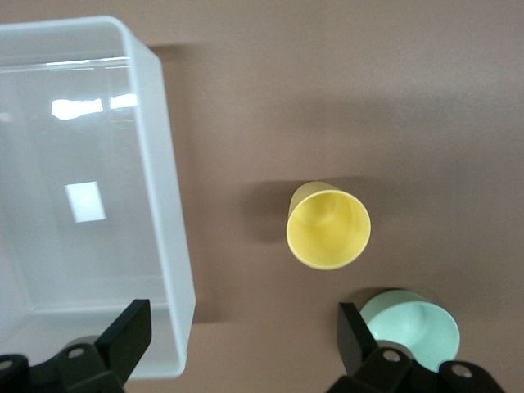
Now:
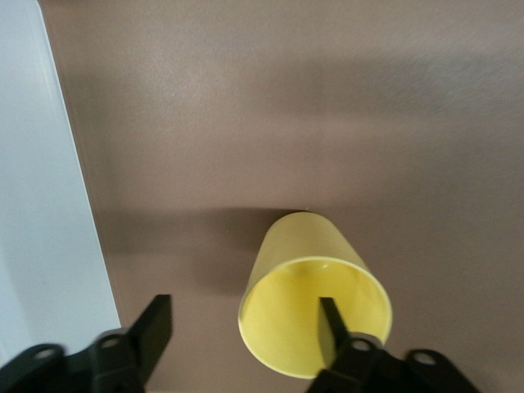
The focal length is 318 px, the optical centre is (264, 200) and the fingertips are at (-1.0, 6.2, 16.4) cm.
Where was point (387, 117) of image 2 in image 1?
[363, 125]
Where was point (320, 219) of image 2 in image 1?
[326, 184]
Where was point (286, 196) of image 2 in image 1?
[303, 172]
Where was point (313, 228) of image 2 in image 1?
[323, 185]
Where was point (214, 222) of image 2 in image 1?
[258, 191]
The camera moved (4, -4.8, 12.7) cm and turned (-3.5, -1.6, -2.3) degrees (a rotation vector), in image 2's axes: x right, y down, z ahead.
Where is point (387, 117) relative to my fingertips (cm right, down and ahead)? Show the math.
Same point in image 1: (363, 125)
Lens distortion: small
Corrected for the turn = (363, 125) rotated by (3.5, 1.6, 2.3) degrees = (378, 108)
Parallax in x = 378 - 387 = -9 px, too small to triangulate
Estimated depth ≈ 19.9 cm
Right of the camera = (x - centre x) · depth / focal length = (387 - 264) · 19.9 / 318 = 7.7 cm
Down from the camera = (y - centre y) · depth / focal length = (117 - 200) · 19.9 / 318 = -5.2 cm
From the fingertips = (right, down, depth) - fingertips = (7.7, -5.2, 19.9) - (-1.0, 6.2, 16.4) = (8.7, -11.4, 3.5) cm
Would the fingertips close on that exact spot? no
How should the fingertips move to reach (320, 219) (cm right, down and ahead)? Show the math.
Same point in image 1: (326, 184)
Lens distortion: small
Corrected for the turn = (326, 184) rotated by (3.5, 1.6, 2.3) degrees = (337, 167)
Parallax in y = 167 - 219 = -52 px
Pixels from centre = 167 - 200 = -33 px
Depth = (focal length · move down - pixels from centre · move ahead) / parallax = (318 · (-4.8) - (-33) · 12.7) / (-52) = (-1526.4 - (-419.1)) / (-52) = -1107.3 / (-52) = 21.3 cm
Right of the camera = (x - centre x) · depth / focal length = (320 - 264) · 21.3 / 318 = 3.8 cm
Down from the camera = (y - centre y) · depth / focal length = (219 - 200) · 21.3 / 318 = 1.3 cm
From the fingertips = (right, down, depth) - fingertips = (3.8, 1.3, 21.3) - (-1.0, 6.2, 16.4) = (4.8, -4.9, 4.9) cm
Would the fingertips close on that exact spot? no
